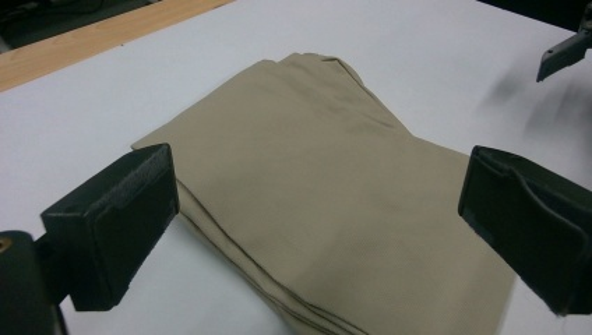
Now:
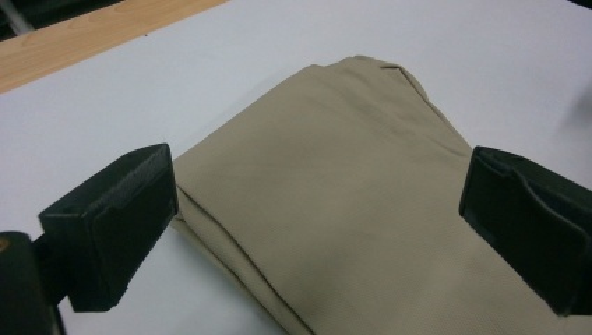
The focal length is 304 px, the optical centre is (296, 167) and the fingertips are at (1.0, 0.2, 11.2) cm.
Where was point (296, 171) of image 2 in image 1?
[247, 142]
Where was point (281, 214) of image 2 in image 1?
[233, 174]
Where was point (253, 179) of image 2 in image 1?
[210, 148]
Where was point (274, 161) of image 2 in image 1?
[228, 134]
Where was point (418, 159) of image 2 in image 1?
[351, 130]
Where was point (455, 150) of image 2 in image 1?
[384, 122]
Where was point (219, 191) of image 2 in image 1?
[182, 157]
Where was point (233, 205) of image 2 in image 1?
[193, 167]
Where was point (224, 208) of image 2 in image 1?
[185, 169]
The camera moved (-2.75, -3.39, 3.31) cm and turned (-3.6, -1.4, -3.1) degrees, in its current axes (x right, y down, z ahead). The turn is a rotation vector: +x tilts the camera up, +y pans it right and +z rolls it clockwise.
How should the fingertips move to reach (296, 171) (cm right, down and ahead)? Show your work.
Match in image 1: (247, 142)
Lens distortion: small
Corrected for the turn = (247, 142) rotated by (3.6, 1.4, 3.1) degrees = (256, 120)
Parallax in y = 120 − 171 = -51 px
Pixels from centre = 120 − 167 = -47 px
Depth = (focal length × move down − pixels from centre × move ahead) ÷ parallax = (304 × (-3.39) − (-47) × 3.31) ÷ (-51) = (-1030.56 − (-155.57)) ÷ (-51) = -874.99 ÷ (-51) = 17.2 cm
Right of the camera = (x − centre x) × depth ÷ focal length = (296 − 296) × 17.2 ÷ 304 = 0.0 cm
Down from the camera = (y − centre y) × depth ÷ focal length = (171 − 167) × 17.2 ÷ 304 = 0.2 cm
From the fingertips = (right, down, depth) − fingertips = (0.0, 0.2, 17.2) − (1.0, 0.2, 11.2) = (-1.0, 0.0, 6.0) cm
Between the fingers? no
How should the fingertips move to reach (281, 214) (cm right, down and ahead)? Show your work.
Match in image 1: (233, 174)
Lens distortion: small
Corrected for the turn = (233, 174) rotated by (3.6, 1.4, 3.1) degrees = (241, 152)
Parallax in y = 152 − 214 = -62 px
Pixels from centre = 152 − 167 = -15 px
Depth = (focal length × move down − pixels from centre × move ahead) ÷ parallax = (304 × (-3.39) − (-15) × 3.31) ÷ (-62) = (-1030.56 − (-49.65)) ÷ (-62) = -980.91 ÷ (-62) = 15.8 cm
Right of the camera = (x − centre x) × depth ÷ focal length = (281 − 296) × 15.8 ÷ 304 = -0.8 cm
Down from the camera = (y − centre y) × depth ÷ focal length = (214 − 167) × 15.8 ÷ 304 = 2.4 cm
From the fingertips = (right, down, depth) − fingertips = (-0.8, 2.4, 15.8) − (1.0, 0.2, 11.2) = (-1.8, 2.2, 4.6) cm
Between the fingers? no
